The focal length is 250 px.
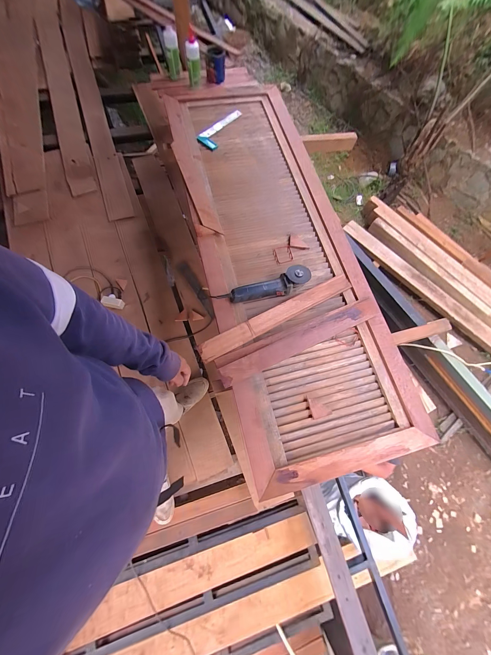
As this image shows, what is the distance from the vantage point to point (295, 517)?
1.304 m

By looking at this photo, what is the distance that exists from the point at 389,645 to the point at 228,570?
1019 millimetres

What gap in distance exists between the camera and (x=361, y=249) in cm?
230.8

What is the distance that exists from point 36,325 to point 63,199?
6.234 ft

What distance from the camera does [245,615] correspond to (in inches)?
50.27

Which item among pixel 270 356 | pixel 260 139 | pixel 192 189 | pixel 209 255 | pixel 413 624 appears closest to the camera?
pixel 270 356

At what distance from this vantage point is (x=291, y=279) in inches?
34.13

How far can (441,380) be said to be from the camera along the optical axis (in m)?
1.877

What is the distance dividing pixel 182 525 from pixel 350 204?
2.821 metres

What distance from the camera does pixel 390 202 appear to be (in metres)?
2.346

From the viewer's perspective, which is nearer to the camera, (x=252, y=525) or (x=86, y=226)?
(x=252, y=525)

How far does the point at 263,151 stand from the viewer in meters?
1.170

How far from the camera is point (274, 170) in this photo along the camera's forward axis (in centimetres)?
113.6

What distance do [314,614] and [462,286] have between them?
2.378 metres

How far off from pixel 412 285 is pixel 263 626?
2456 millimetres

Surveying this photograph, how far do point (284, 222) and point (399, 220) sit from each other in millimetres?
1748

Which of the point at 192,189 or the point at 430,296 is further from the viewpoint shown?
the point at 430,296

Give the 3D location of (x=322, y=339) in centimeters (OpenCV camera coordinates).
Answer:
(26.1, 4.2, 84.9)

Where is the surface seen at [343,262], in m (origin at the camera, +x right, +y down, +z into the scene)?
(0.378, -0.251, 0.969)

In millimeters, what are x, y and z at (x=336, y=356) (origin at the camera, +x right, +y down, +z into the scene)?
(319, 100, 879)

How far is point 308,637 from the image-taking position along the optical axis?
4.285 ft

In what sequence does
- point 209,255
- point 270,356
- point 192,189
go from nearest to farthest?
point 270,356 → point 209,255 → point 192,189

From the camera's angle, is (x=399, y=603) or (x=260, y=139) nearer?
(x=260, y=139)
